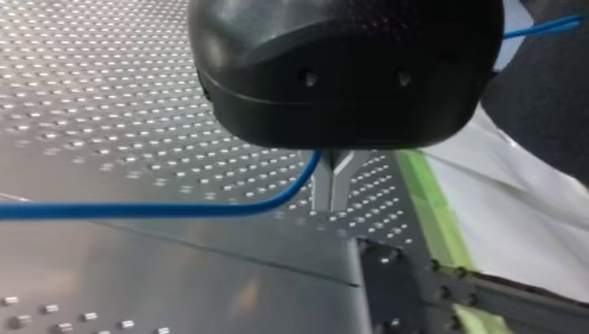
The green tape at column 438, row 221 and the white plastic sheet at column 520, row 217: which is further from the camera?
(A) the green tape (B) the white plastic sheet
(B) the white plastic sheet
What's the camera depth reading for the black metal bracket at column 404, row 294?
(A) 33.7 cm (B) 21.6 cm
(A) 33.7 cm
